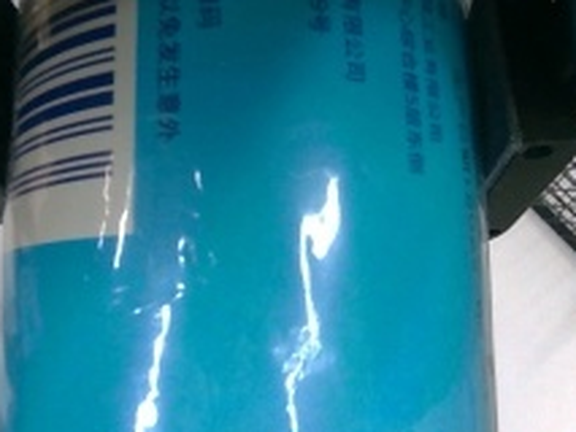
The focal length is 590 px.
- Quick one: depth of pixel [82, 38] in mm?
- 70 mm
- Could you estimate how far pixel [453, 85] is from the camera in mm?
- 74 mm
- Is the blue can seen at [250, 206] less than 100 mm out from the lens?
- yep
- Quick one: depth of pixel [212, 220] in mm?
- 63 mm
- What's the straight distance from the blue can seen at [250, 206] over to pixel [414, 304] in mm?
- 21 mm
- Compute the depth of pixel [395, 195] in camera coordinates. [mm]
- 66 mm
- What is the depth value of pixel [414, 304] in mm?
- 65 mm
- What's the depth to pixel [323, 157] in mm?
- 64 mm
